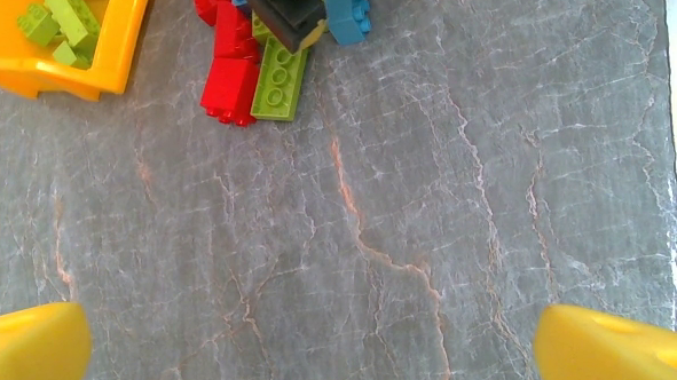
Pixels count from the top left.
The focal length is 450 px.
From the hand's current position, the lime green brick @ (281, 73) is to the left.
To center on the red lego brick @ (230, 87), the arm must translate left.
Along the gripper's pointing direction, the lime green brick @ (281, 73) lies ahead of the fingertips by ten inches.
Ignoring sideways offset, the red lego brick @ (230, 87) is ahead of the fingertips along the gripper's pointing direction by ten inches.
